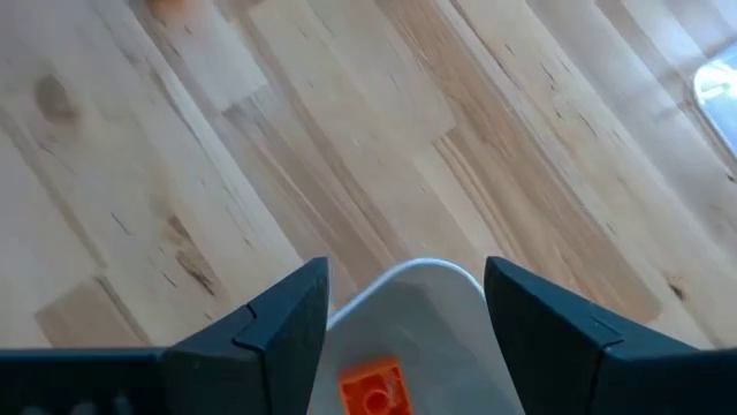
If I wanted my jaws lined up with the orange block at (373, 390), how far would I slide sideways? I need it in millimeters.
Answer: left: 12mm
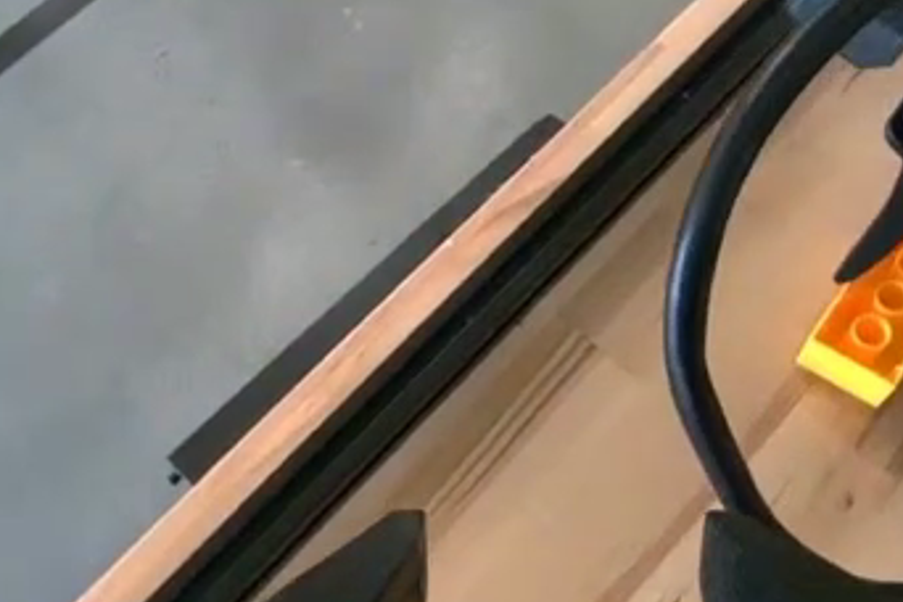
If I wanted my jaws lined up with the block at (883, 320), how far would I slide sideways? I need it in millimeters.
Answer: right: 119mm
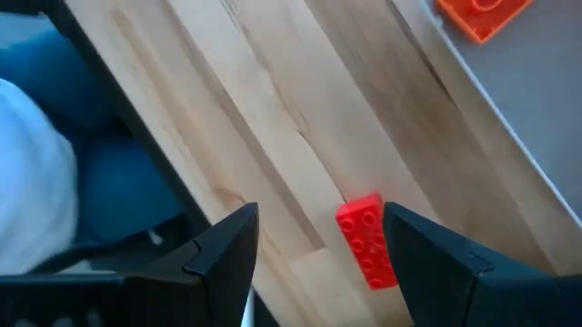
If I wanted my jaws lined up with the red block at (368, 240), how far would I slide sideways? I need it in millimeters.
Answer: right: 39mm
